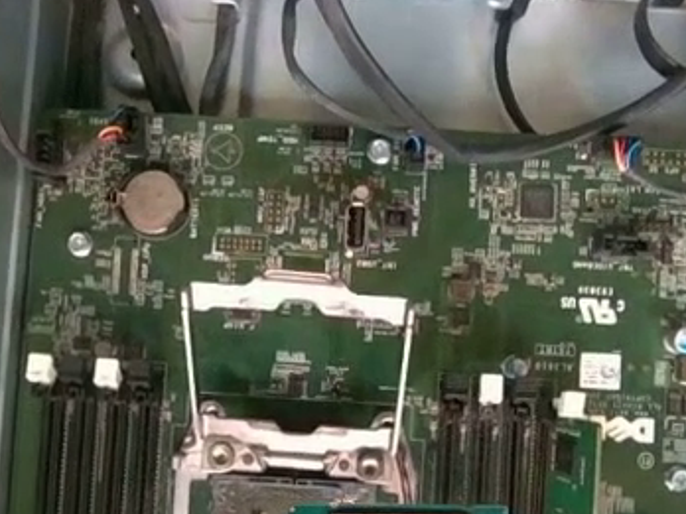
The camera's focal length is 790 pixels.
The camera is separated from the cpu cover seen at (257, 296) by 10 inches.
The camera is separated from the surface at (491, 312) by 10 inches.
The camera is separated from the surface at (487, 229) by 10 inches.
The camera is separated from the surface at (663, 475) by 9 inches.
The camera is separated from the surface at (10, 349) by 10 inches.
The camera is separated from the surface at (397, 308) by 10 inches.
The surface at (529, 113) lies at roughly 11 inches from the camera.
